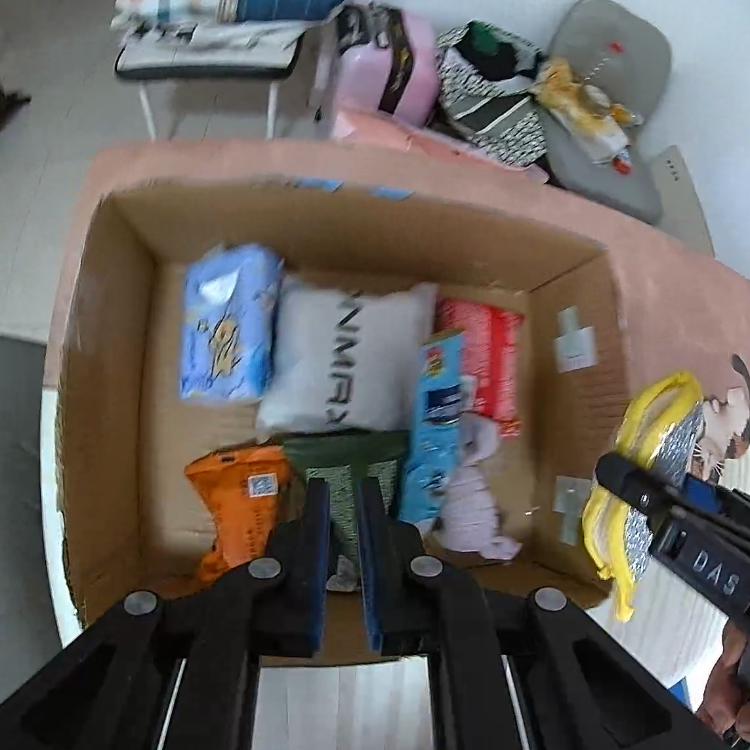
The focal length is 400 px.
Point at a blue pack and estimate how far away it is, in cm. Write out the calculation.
Location: (227, 325)
Edges: (216, 403), (238, 246)
Size in pixels = sqrt((238 - 216)**2 + (403 - 246)**2) = 159 px
Actual size ~ 9.9 cm
Distance = focal length * actual size / size in pixels = 400 * 9.9 / 159 = 24.9 cm
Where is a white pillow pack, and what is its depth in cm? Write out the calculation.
Location: (350, 357)
Edges: (343, 429), (349, 293)
Size in pixels = sqrt((349 - 343)**2 + (429 - 293)**2) = 136 px
Actual size ~ 8.5 cm
Distance = focal length * actual size / size in pixels = 400 * 8.5 / 136 = 25.0 cm
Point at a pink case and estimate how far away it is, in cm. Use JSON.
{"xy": [389, 69], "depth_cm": 65.9}
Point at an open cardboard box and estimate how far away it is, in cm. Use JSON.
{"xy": [119, 357], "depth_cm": 23.6}
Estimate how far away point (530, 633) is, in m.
0.062
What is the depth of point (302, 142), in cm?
32.7
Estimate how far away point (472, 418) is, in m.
0.267
